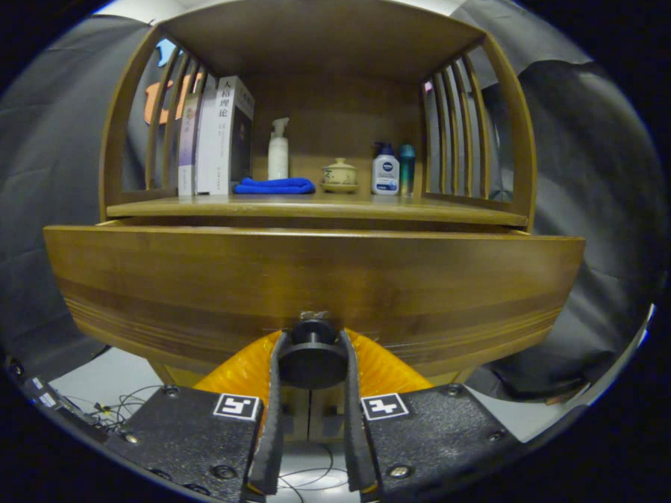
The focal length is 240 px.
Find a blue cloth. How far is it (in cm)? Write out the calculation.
Position in the image: (285, 184)
Endpoints: (237, 185), (313, 185)
Size in the image = 313 - 237 = 76 px
Actual size ~ 13.6 cm
Depth = focal length * actual size / size in the image = 240 * 13.6 / 76 = 42.9 cm
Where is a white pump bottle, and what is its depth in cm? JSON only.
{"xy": [278, 142], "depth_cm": 47.8}
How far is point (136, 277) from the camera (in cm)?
12.9
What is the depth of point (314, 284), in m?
0.13
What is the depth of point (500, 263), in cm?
13.2
